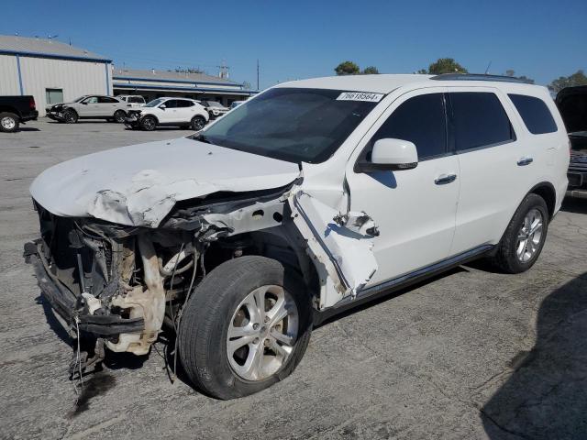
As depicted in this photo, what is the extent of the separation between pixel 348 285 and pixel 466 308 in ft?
6.33

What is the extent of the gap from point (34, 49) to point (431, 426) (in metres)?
41.3

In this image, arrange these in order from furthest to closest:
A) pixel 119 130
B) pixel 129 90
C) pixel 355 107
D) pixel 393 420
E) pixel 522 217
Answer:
1. pixel 129 90
2. pixel 119 130
3. pixel 522 217
4. pixel 355 107
5. pixel 393 420

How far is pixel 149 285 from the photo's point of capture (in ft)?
8.79

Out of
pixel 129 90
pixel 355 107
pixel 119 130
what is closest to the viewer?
pixel 355 107

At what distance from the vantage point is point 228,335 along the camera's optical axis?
108 inches

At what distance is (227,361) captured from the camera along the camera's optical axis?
2.75m

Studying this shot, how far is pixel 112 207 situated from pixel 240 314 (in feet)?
3.08

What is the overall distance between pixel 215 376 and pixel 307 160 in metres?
1.43

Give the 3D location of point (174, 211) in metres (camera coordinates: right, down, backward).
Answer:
(-0.61, -0.05, -2.58)

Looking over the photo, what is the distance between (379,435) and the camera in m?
2.67

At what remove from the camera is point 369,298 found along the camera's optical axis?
3.57m

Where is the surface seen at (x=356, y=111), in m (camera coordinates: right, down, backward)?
(0.45, -0.77, -3.56)

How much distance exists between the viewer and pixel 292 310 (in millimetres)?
3043

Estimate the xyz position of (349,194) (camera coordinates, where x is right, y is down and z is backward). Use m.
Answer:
(0.36, -0.16, -3.16)

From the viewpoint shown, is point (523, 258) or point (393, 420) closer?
point (393, 420)

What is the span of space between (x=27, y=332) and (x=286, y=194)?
2.23m

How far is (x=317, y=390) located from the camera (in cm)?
303

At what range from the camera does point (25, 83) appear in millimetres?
35250

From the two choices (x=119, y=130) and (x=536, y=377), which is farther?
(x=119, y=130)

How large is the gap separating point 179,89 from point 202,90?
2.55 m

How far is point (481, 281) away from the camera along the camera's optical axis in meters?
4.91

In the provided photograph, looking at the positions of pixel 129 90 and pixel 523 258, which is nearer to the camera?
pixel 523 258
